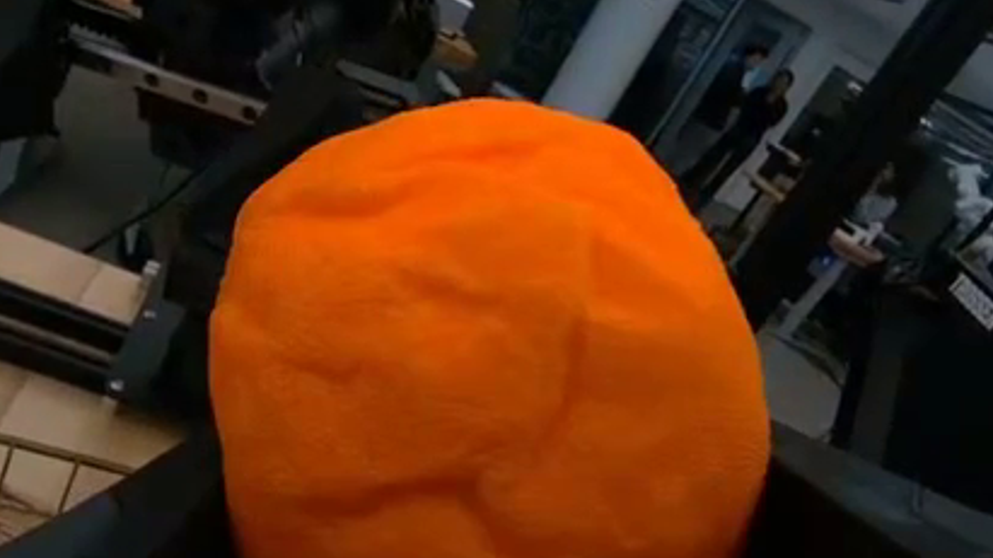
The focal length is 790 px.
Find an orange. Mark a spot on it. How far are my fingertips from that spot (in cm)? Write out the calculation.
Where the fingertips would meet: at (495, 434), depth ~ 11.0 cm
Orange: at (484, 370), depth ~ 7.3 cm
Ahead = object depth - fingertip depth = 7.3 - 11.0 = -3.7 cm
Right of the fingertips ~ -0.4 cm
Down from the fingertips ~ -1.2 cm
Distance = sqrt(ahead**2 + right**2 + down**2) = sqrt((-3.7)**2 + (-0.4)**2 + (-1.2)**2) = 3.9 cm
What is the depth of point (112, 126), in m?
3.00
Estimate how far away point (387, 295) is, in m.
0.07
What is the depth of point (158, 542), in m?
0.07
